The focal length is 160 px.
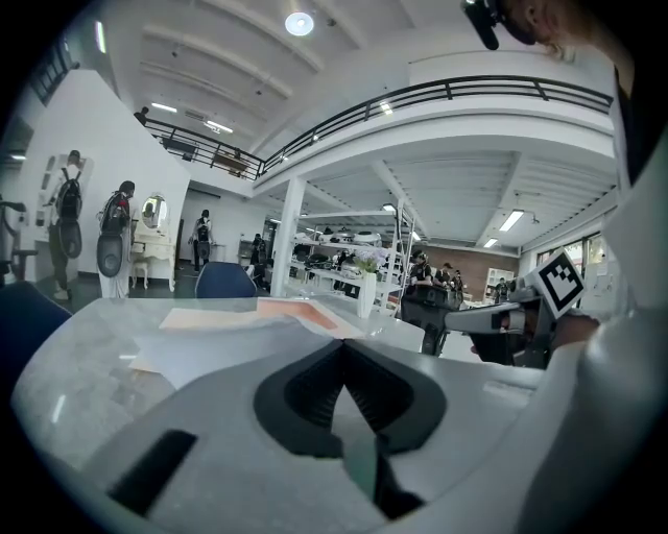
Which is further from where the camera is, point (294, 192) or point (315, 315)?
point (294, 192)

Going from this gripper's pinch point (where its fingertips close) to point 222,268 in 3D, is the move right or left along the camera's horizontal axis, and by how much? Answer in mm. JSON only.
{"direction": "left", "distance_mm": 855}

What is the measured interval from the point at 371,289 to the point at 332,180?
3.27 metres

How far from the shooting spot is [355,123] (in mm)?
2211

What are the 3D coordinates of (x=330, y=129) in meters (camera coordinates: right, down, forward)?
(-0.152, -2.830, 2.707)

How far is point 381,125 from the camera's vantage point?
1525 millimetres

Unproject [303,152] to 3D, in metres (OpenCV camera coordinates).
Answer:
(-0.635, -2.073, 2.523)

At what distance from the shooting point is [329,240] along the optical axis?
7.344ft

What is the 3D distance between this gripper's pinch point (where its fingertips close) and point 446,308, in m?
1.49

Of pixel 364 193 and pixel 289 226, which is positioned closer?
pixel 289 226

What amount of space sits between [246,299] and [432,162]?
2783mm

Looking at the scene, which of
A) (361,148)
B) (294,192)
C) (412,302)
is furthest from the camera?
(294,192)

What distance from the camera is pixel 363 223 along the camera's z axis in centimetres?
272.6

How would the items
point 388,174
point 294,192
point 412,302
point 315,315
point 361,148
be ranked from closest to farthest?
point 315,315, point 412,302, point 361,148, point 388,174, point 294,192

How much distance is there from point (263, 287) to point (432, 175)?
158.00 inches

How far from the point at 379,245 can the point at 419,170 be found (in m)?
1.53

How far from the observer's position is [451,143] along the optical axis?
3.949 ft

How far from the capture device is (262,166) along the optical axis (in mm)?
4544

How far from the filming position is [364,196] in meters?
3.81

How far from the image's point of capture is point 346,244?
1998 mm

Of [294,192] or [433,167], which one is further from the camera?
[294,192]

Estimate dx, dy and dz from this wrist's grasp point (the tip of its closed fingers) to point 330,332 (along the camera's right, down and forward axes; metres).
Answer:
(-0.027, 0.124, 0.284)

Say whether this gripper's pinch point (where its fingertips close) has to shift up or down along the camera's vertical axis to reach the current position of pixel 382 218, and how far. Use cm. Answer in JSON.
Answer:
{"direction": "up", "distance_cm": 75.6}

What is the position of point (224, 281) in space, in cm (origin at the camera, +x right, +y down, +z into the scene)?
(-81.3, 11.9, 99.5)

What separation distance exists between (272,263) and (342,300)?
2906 mm

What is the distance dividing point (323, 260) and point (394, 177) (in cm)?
196.4

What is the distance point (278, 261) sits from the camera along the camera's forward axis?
9.120ft
